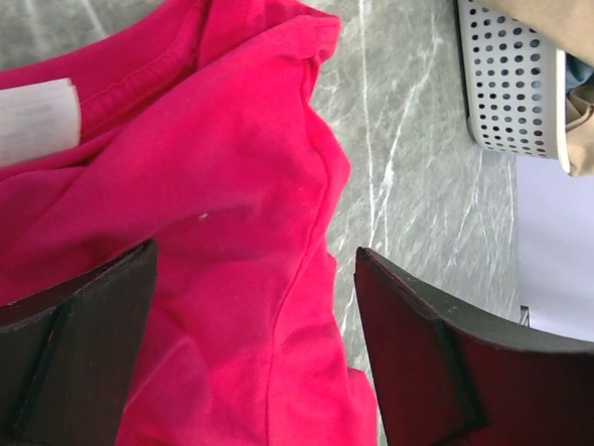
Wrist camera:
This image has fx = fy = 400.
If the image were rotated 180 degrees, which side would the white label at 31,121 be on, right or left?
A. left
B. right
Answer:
B
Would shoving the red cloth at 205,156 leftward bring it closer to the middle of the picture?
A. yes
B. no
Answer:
B
